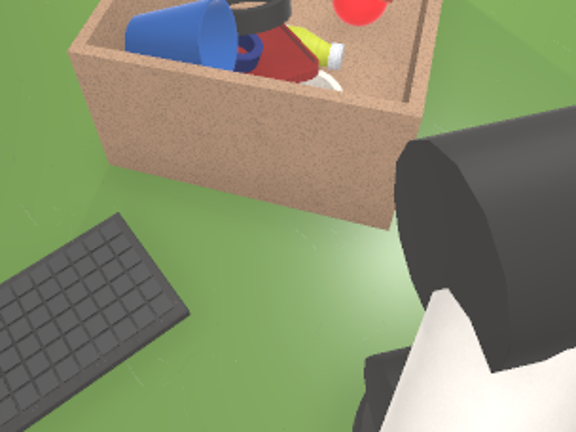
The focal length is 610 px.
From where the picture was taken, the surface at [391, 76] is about 71.1 centimetres away.
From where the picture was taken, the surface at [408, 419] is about 25.8 centimetres away.
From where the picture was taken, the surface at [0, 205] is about 61.3 centimetres away.
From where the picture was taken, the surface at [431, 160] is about 23.8 centimetres away.
